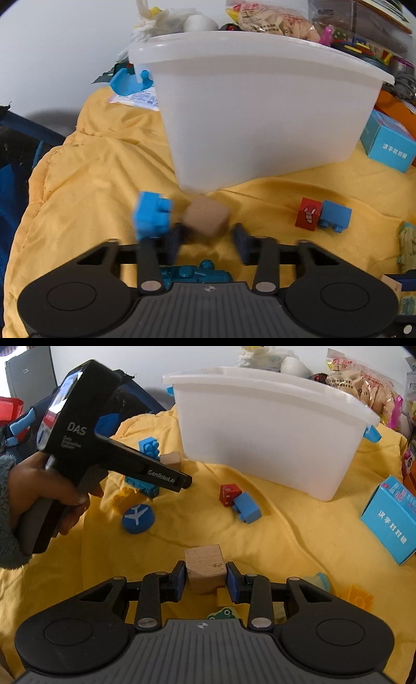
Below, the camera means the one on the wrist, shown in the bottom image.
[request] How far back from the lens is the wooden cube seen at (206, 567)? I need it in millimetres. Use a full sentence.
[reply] Relative to the camera, the wooden cube seen at (206, 567) sits at a depth of 129 mm.
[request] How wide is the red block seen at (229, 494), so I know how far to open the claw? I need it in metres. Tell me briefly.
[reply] The red block seen at (229, 494) is roughly 0.021 m across.
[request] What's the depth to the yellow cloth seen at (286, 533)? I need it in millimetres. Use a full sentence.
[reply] From where the picture was taken, the yellow cloth seen at (286, 533) is about 192 mm away.
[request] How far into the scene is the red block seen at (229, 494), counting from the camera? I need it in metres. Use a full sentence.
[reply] The distance from the camera to the red block seen at (229, 494) is 0.213 m.
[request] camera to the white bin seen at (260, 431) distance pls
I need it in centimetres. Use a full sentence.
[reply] The white bin seen at (260, 431) lies at roughly 20.2 cm from the camera.
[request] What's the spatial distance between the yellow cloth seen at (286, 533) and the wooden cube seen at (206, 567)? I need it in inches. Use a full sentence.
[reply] The yellow cloth seen at (286, 533) and the wooden cube seen at (206, 567) sit about 4.2 in from each other.
